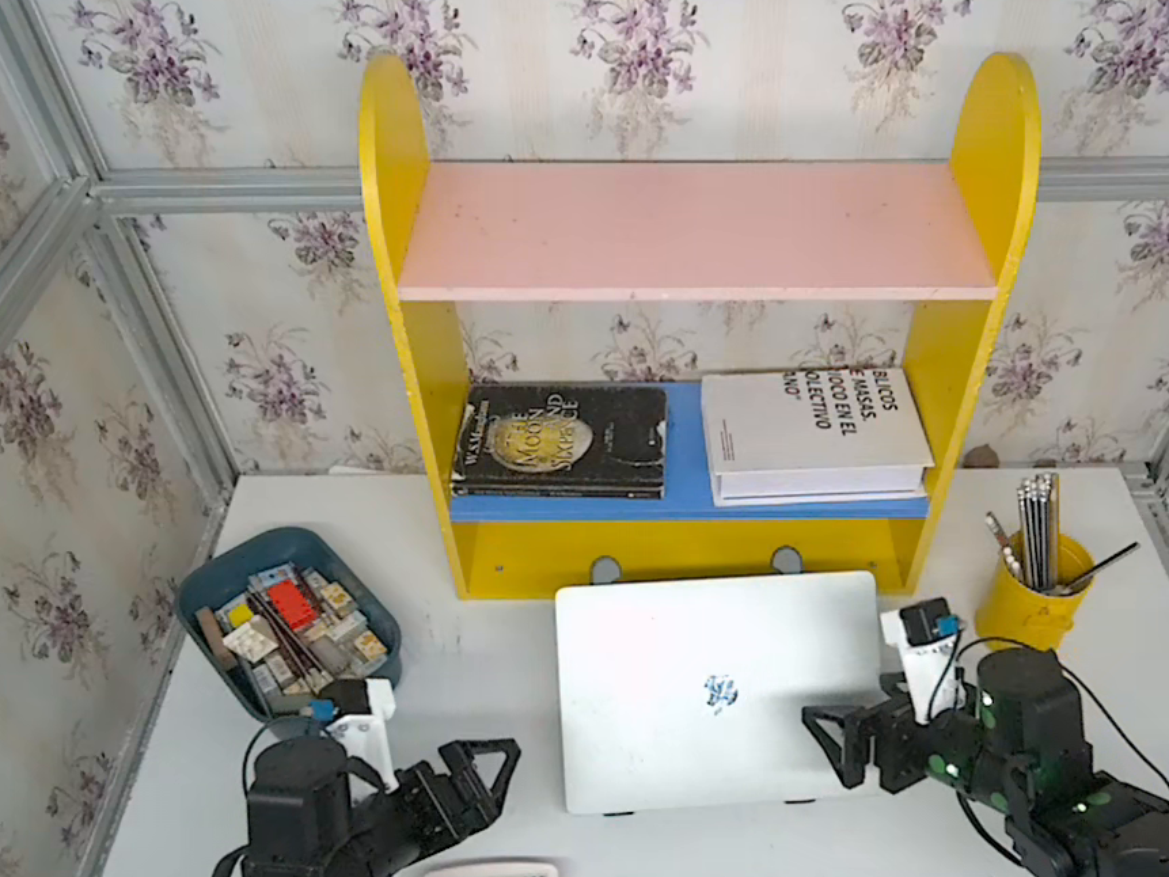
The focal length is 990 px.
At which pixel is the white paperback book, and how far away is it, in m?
(766, 437), 1.011 m
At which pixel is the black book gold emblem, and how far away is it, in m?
(515, 440), 1.042 m
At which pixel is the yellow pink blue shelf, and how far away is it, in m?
(456, 234), 0.855 m
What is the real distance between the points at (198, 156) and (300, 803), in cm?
69.5
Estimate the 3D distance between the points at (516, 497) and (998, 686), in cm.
51.3
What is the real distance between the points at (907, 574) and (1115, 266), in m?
0.403
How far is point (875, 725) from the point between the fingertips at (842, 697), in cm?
9.5
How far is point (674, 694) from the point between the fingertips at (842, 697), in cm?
15.7
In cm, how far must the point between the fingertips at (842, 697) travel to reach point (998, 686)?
20.4
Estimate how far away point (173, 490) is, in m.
1.164
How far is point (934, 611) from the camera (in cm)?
75.9
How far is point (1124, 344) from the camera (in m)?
1.150
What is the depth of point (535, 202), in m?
0.988
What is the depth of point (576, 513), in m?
1.011
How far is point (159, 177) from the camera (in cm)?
96.3
